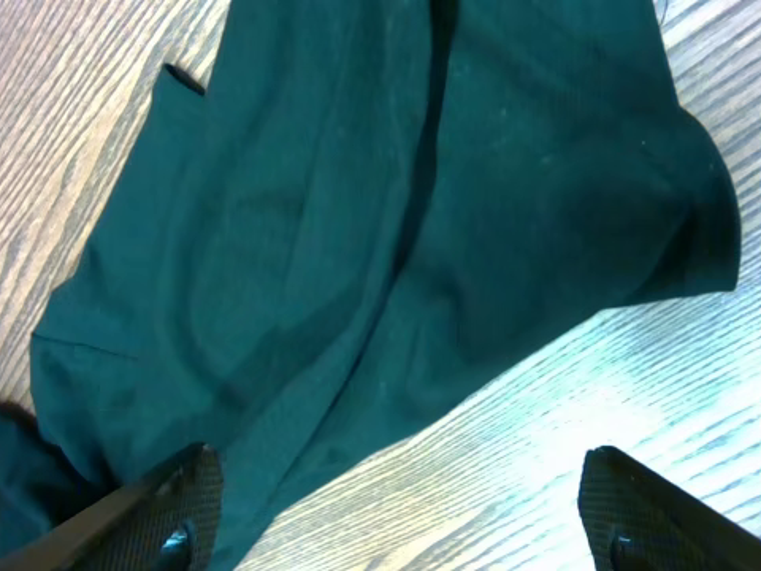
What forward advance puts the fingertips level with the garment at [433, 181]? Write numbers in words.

One hundred forty-eight millimetres.

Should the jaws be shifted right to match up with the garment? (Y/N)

Y.

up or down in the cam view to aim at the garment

Up.

